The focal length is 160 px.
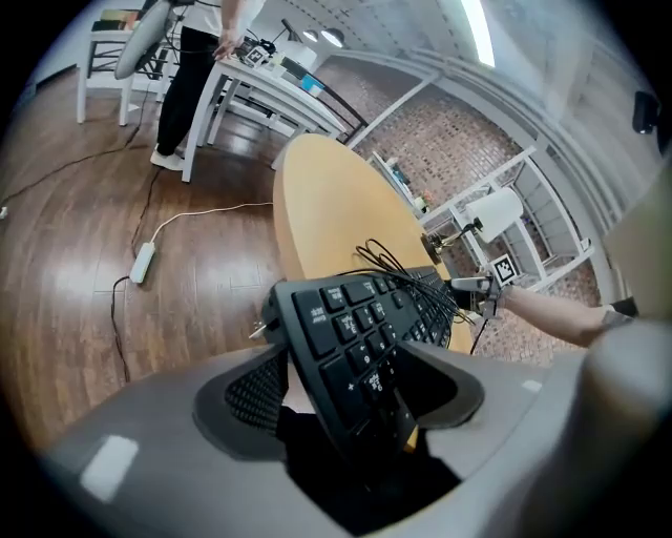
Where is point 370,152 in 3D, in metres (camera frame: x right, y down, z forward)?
(0.542, -1.990, 2.421)

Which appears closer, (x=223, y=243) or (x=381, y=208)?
(x=381, y=208)

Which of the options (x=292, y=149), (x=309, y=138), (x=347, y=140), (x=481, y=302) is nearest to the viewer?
(x=292, y=149)

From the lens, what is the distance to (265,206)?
3.584 ft

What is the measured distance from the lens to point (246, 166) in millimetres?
1137

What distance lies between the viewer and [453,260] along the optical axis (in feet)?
5.547

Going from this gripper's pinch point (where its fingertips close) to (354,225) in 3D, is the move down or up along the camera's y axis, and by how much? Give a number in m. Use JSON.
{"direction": "up", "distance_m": 0.110}

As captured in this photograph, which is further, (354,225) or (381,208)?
(381,208)

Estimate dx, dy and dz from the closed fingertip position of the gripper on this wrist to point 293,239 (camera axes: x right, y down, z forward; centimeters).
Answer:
(-4.4, -7.5, 1.3)

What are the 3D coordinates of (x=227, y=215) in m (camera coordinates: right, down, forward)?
(-0.694, -0.310, 0.840)

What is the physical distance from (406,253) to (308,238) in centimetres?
26.4

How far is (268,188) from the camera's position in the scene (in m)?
1.210

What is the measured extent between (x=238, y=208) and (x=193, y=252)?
0.441m

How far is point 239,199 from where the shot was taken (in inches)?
37.74

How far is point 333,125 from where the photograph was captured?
773 millimetres

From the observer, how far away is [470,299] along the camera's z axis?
371 mm

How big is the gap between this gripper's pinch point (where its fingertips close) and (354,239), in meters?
0.123

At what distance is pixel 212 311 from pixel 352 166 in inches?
31.14

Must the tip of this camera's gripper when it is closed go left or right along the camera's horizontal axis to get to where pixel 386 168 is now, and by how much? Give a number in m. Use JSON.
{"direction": "right", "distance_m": 0.475}

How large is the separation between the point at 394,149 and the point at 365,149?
1.885ft

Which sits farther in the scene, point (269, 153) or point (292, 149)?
point (269, 153)

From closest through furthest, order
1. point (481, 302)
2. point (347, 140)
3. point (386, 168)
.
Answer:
point (481, 302), point (386, 168), point (347, 140)

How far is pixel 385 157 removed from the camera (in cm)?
223.7

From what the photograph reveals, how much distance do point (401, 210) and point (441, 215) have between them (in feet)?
5.206

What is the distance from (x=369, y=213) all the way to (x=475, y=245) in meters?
1.311

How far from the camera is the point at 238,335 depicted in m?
0.616

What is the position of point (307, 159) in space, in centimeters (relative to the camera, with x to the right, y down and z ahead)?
(-5.1, -16.9, 22.1)
